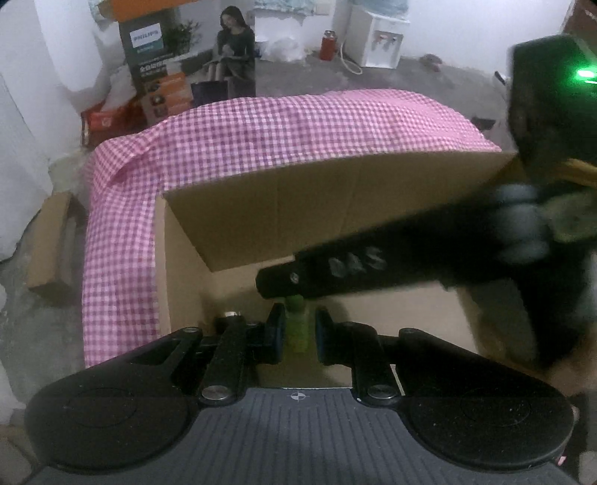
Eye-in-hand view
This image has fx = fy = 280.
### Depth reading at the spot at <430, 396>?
The estimated depth of the spot at <430, 396> from the camera is 57 mm.

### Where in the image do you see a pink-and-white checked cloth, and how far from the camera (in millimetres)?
<298, 126>, 313 mm

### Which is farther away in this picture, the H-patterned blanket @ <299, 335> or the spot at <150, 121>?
I'd need a view that shows the H-patterned blanket, and this one doesn't.

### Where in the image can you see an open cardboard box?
<282, 209>

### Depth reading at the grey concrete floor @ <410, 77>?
The grey concrete floor @ <410, 77> has a depth from the camera of 1347 mm.

